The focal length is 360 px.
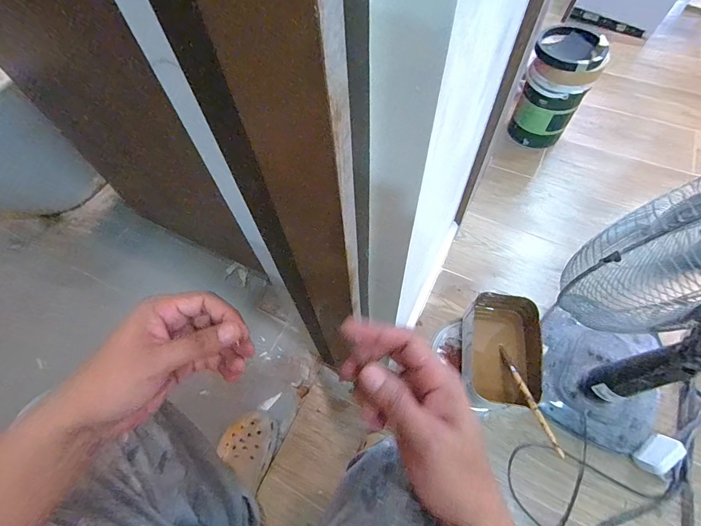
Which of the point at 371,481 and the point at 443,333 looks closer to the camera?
the point at 371,481

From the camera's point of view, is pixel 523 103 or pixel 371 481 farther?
pixel 523 103

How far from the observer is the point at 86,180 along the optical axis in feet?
3.615

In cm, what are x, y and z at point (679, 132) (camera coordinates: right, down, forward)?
(105.1, -41.8, 113.9)

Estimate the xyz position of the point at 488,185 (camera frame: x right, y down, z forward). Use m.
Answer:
(0.429, -0.242, 1.112)

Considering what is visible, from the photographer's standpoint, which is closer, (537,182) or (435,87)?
(435,87)

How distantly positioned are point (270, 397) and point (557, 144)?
3.914ft

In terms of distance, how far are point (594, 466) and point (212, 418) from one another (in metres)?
0.822

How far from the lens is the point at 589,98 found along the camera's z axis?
4.288 ft

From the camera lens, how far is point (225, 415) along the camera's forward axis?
836 millimetres

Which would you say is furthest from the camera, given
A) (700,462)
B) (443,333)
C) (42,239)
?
(42,239)

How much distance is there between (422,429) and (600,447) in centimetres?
72.6

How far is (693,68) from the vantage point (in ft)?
4.577

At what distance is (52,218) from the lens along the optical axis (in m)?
1.101

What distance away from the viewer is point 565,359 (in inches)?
30.76

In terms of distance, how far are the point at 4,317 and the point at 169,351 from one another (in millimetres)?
1192

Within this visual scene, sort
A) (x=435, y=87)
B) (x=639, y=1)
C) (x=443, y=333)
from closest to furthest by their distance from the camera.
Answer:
(x=435, y=87)
(x=443, y=333)
(x=639, y=1)

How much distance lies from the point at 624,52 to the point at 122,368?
2026mm

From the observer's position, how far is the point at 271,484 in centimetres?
74.5

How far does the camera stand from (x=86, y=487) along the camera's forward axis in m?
0.337

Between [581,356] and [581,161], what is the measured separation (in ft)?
2.326

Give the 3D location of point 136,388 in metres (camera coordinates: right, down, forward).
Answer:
(-0.149, 0.087, 0.248)

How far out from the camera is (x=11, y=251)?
1.084 meters
